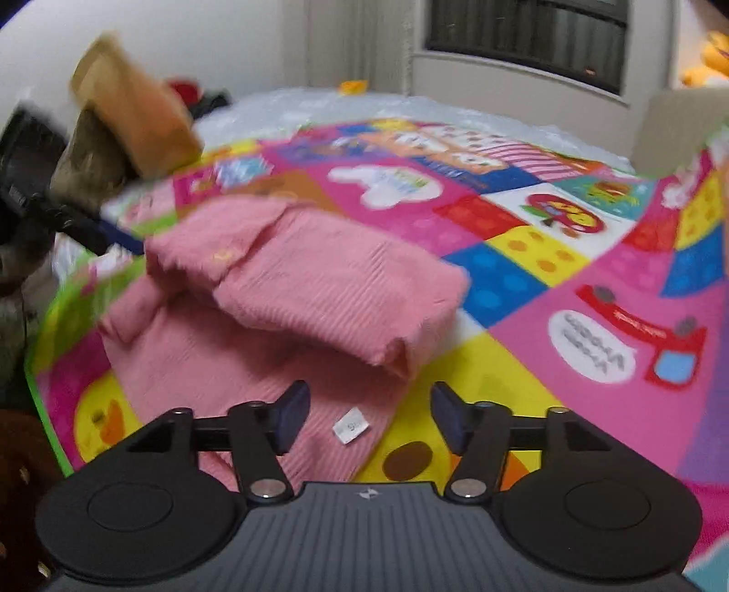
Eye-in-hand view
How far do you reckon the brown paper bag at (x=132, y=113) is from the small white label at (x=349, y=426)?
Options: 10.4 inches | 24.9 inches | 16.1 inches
24.9 inches
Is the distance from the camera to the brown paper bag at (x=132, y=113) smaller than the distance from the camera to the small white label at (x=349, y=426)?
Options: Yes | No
No
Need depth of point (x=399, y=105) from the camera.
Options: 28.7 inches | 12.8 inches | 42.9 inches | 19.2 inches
42.9 inches
